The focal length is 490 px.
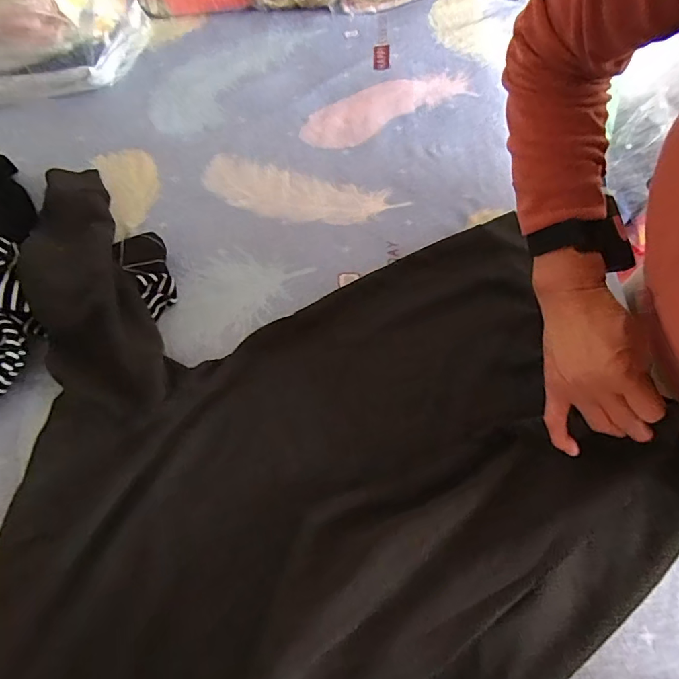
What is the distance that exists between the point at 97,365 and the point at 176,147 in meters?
0.43

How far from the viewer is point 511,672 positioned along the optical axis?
0.42 meters

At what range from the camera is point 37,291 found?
59.0cm

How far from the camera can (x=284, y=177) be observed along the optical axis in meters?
0.71

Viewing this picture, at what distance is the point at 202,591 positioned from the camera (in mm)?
473

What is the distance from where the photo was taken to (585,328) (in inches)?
15.80

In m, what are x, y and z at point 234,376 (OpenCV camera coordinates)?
(-0.115, 0.038, 0.551)

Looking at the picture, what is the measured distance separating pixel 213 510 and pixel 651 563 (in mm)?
408

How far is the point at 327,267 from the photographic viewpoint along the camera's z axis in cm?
62.9

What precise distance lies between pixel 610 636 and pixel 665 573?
0.08m

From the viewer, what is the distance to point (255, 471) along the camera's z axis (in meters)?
0.51

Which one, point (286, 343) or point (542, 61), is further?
point (286, 343)

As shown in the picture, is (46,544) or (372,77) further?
(372,77)

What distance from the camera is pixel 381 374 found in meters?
0.55

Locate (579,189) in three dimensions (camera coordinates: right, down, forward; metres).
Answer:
(0.199, -0.125, 0.384)

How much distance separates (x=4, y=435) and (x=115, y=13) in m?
0.77

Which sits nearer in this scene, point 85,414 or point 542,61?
point 542,61

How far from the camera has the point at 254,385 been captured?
54.7cm

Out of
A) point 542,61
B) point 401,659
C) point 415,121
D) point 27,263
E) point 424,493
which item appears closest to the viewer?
point 542,61

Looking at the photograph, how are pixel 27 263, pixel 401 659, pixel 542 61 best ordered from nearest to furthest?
pixel 542 61
pixel 401 659
pixel 27 263

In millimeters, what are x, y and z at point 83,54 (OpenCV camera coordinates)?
(-454, -507, 821)

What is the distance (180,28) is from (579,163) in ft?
3.13

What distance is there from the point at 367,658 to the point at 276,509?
14.2 cm
